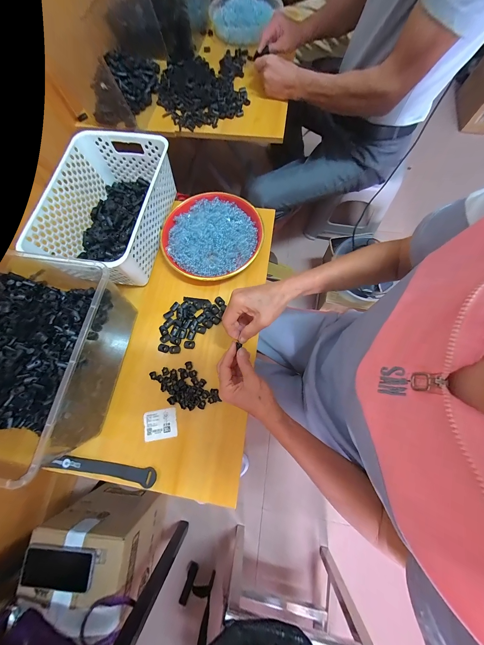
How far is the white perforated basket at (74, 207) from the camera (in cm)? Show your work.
Opposite edges: (161, 136), (113, 281)
Actual size across the line of sight ≈ 32.4 cm
Size in the image = √((161 − 113)² + (281 − 136)²) = 153 px
Focal length ≈ 220 px
Distance = focal length × actual size / size in the image = 220 × 32.4 / 153 = 46.6 cm
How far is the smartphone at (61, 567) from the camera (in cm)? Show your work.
Opposite edges: (23, 565), (91, 572)
Actual size across the line of sight ≈ 15.8 cm
Size in the image = √((91 − 23)² + (572 − 565)²) = 68 px
Distance = focal length × actual size / size in the image = 220 × 15.8 / 68 = 51.1 cm
